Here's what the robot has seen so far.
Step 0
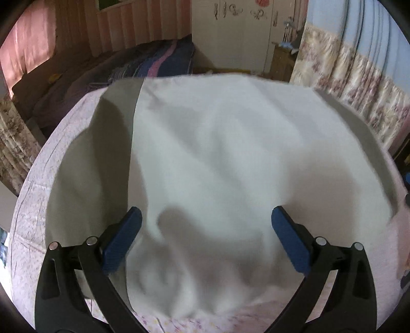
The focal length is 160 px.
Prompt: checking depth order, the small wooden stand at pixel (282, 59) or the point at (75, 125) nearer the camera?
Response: the point at (75, 125)

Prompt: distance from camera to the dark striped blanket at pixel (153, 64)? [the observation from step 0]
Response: 108.3 cm

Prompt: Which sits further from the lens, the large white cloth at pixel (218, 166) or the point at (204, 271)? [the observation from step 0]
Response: the large white cloth at pixel (218, 166)

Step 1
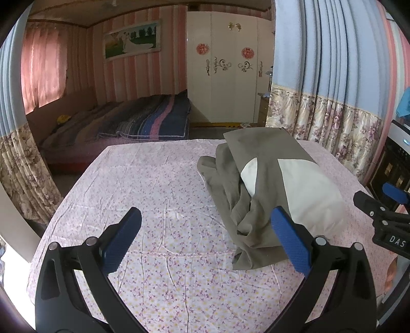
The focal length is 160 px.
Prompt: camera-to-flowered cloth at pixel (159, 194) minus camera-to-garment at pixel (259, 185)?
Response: 11.0 cm

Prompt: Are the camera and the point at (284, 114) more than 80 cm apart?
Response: no

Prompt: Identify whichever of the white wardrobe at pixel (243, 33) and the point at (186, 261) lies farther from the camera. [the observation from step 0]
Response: the white wardrobe at pixel (243, 33)

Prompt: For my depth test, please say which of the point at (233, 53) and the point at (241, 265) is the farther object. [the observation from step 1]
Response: the point at (233, 53)

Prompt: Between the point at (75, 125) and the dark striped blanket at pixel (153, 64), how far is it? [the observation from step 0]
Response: 111.9 cm

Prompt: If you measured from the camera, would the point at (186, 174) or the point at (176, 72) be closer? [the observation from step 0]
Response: the point at (186, 174)

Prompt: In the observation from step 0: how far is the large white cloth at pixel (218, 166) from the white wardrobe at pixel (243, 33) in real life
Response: 258.0 cm

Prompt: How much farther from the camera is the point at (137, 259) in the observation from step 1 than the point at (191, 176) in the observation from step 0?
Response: 10.1 cm

